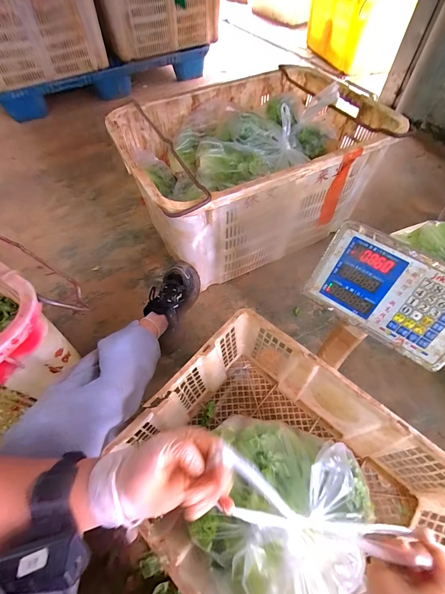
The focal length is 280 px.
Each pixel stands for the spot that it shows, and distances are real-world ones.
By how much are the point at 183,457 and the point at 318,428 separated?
0.41m

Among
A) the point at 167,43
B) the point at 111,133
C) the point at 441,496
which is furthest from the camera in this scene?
the point at 167,43

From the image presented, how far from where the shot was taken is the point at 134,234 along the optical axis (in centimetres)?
99.7

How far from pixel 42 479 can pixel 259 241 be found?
0.66 metres

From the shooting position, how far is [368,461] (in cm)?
53.5

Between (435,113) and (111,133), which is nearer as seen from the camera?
(111,133)

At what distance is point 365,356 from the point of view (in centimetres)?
74.5

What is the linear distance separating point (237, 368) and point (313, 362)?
20.4 cm

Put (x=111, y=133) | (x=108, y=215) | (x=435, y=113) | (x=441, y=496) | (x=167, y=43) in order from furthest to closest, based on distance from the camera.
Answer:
1. (x=167, y=43)
2. (x=435, y=113)
3. (x=108, y=215)
4. (x=111, y=133)
5. (x=441, y=496)

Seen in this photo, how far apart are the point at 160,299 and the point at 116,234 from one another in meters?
0.45

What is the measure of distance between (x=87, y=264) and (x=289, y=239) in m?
0.65

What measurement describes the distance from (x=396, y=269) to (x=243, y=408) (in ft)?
1.27

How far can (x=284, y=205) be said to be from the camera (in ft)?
2.29

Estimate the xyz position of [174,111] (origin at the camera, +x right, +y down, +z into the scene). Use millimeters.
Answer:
(-138, -535, 810)

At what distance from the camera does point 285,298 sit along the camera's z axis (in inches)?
33.56

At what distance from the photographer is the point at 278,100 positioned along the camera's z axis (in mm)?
828

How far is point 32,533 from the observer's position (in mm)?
250

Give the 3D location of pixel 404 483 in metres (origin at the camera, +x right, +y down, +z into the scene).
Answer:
(0.326, 0.336, 0.504)

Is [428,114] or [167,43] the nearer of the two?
[428,114]

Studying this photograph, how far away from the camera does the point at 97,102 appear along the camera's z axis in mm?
1452

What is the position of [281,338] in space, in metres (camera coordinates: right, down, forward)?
(0.107, 0.075, 0.507)

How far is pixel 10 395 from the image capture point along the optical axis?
1.520ft
